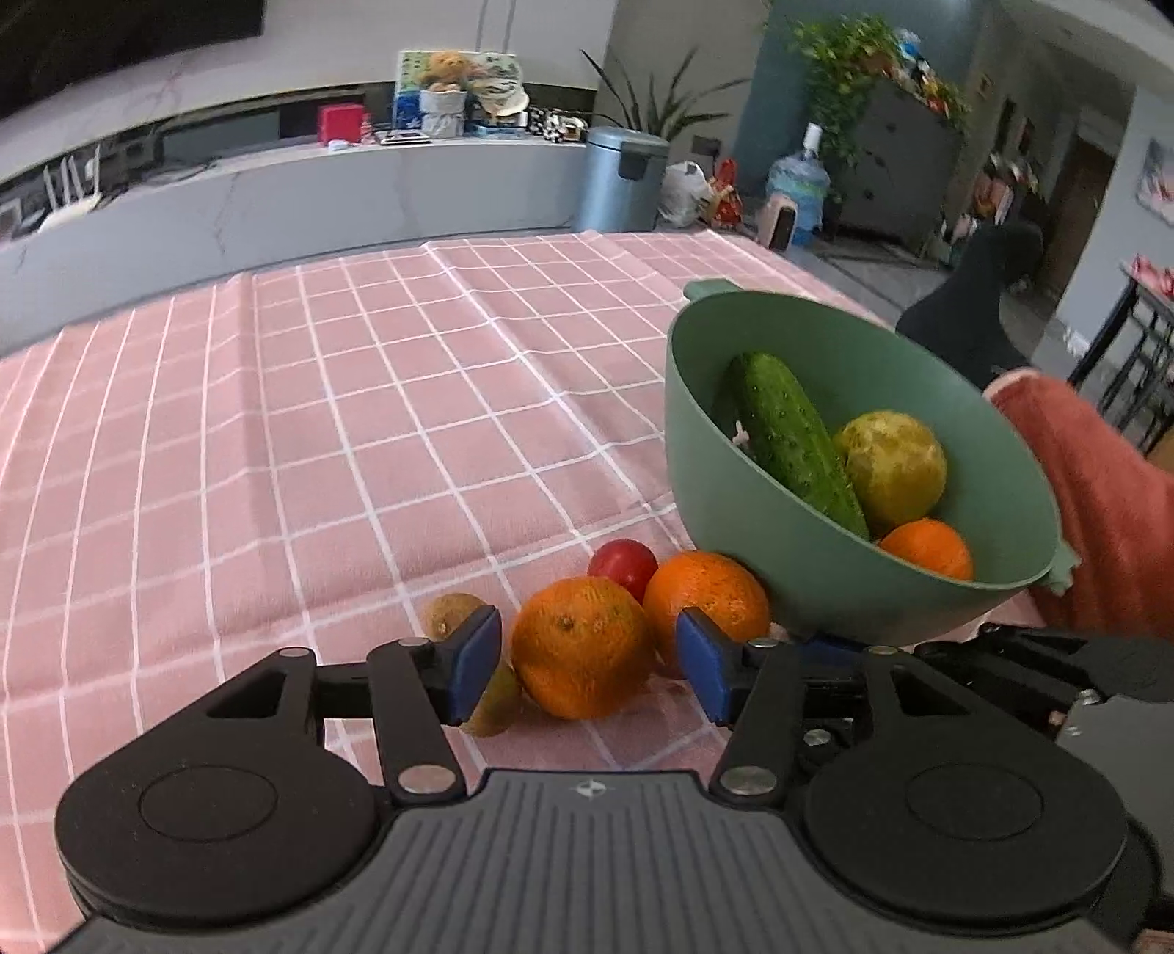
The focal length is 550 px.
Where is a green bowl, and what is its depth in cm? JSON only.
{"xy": [829, 581], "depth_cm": 16.0}
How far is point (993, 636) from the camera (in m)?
0.142
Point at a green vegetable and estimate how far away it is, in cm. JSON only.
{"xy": [792, 448], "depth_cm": 23.7}
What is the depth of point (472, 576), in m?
0.211
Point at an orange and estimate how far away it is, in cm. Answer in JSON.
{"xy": [580, 643], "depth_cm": 15.7}
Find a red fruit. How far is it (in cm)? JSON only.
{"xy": [625, 561], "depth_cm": 20.4}
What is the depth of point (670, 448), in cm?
21.2
